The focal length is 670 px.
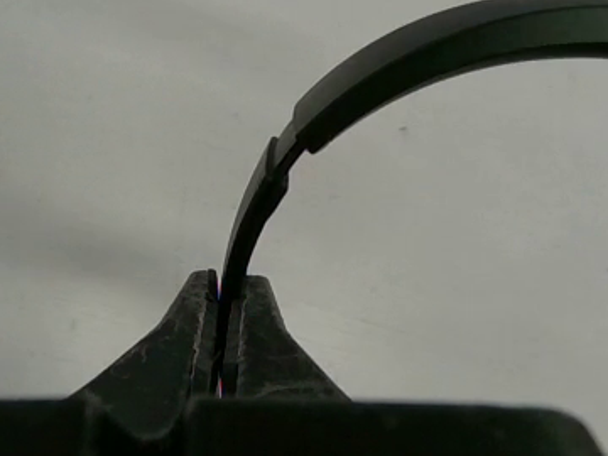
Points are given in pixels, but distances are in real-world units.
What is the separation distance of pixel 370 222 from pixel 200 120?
5.13 inches

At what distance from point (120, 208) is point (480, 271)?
0.250 metres

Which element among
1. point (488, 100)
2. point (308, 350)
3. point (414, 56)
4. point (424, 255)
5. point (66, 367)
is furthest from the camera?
point (488, 100)

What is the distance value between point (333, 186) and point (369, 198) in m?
0.026

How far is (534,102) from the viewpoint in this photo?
51.4 centimetres

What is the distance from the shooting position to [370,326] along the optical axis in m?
0.433

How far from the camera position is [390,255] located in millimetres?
446

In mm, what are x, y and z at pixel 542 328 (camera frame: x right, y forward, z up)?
(169, 484, -71)

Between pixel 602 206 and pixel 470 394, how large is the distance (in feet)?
0.613

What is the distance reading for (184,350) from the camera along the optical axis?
97mm

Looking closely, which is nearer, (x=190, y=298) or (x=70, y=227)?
(x=190, y=298)

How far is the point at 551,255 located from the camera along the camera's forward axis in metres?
0.497

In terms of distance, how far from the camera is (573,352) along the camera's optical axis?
1.614 ft

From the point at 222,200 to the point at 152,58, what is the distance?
98 mm

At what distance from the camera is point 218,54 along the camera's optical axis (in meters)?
0.422

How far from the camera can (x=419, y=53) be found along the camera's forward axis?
11.0cm

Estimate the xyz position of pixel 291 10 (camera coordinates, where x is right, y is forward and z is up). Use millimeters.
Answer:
(-9, 447, 147)

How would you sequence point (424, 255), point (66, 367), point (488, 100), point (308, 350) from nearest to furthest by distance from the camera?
point (66, 367) < point (308, 350) < point (424, 255) < point (488, 100)

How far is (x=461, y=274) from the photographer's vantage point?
1.527 ft

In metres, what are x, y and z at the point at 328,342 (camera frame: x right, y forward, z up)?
(0.015, 0.420, -0.071)

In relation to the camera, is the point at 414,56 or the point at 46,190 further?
the point at 46,190

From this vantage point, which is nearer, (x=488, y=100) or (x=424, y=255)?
(x=424, y=255)
